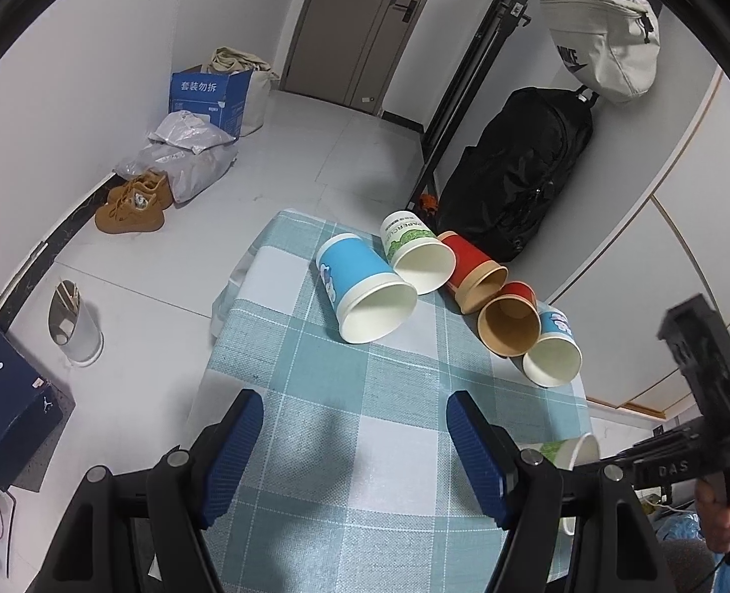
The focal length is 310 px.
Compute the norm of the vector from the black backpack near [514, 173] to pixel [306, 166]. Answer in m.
~1.05 m
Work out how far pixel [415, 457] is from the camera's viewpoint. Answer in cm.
~22 cm
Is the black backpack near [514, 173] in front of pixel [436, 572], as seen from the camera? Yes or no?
no
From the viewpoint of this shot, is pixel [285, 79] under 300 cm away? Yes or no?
yes
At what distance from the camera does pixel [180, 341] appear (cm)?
~62 cm
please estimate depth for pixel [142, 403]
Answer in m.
~0.50 m
